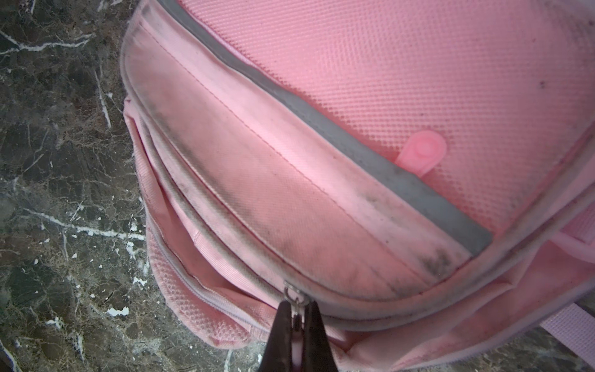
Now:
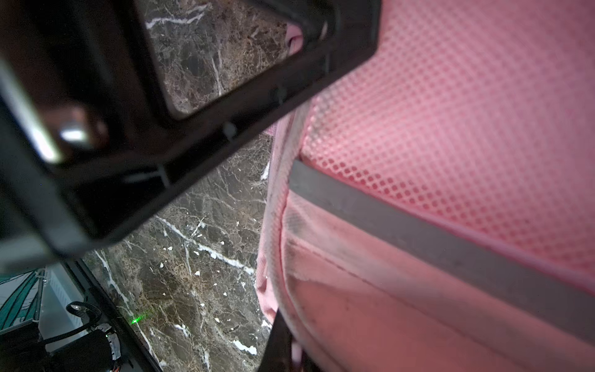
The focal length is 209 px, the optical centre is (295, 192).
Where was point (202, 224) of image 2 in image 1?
[81, 207]
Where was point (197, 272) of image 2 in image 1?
[74, 255]
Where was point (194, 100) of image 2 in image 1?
[78, 103]
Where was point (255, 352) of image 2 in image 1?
[127, 311]
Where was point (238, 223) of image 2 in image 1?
[113, 197]
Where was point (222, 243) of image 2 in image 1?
[99, 218]
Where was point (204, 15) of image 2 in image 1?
[89, 40]
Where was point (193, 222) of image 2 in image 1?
[73, 207]
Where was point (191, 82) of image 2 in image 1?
[76, 90]
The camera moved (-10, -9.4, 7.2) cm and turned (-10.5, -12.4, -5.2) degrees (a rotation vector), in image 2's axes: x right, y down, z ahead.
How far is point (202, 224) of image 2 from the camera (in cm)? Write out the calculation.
Same point in image 1: (81, 207)
Lens distortion: small
Without the rotation = (81, 207) rotated by (10.5, 12.4, 5.2) degrees = (157, 155)
Parallax in y = 155 - 224 = -69 px
Pixels from centre = 155 - 192 = -37 px
Depth = (focal length * move down - pixels from centre * move ahead) / parallax = (209 * (-9.4) - (-37) * 7.2) / (-69) = (-1964.6 - (-266.4)) / (-69) = -1698.2 / (-69) = 24.6 cm
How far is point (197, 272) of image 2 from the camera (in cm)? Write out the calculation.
Same point in image 1: (74, 255)
Lens distortion: small
Without the rotation = (74, 255) rotated by (10.5, 12.4, 5.2) degrees = (155, 194)
Parallax in y = 194 - 272 = -78 px
Pixels from centre = 194 - 192 = 2 px
Depth = (focal length * move down - pixels from centre * move ahead) / parallax = (209 * (-9.4) - 2 * 7.2) / (-78) = (-1964.6 - 14.4) / (-78) = -1979 / (-78) = 25.4 cm
